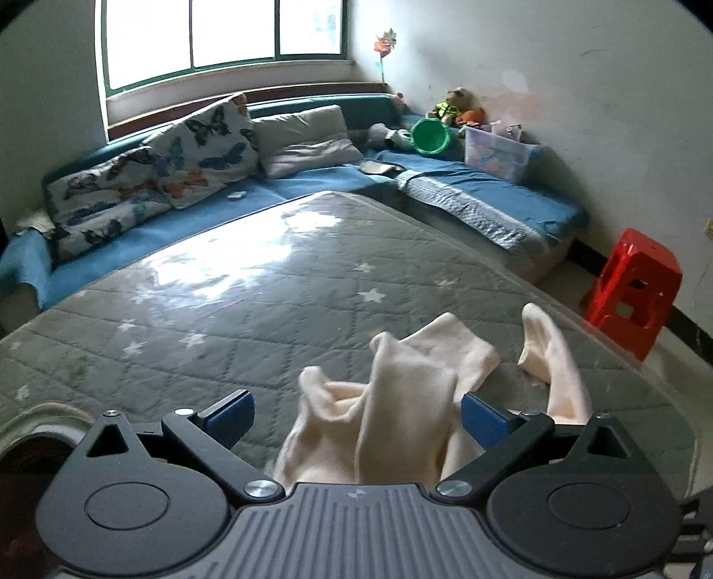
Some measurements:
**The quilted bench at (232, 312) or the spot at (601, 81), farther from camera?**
The spot at (601, 81).

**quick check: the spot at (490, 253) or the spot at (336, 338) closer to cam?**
The spot at (336, 338).

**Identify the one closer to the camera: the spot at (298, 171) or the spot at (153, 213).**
The spot at (153, 213).

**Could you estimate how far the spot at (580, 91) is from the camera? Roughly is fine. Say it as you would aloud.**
One thousand one hundred fifty-two millimetres.

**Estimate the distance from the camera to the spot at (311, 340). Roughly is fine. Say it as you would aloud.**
Three hundred ten millimetres.

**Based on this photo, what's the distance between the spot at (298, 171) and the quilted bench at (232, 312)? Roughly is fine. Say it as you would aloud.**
One thousand four hundred sixty-three millimetres.

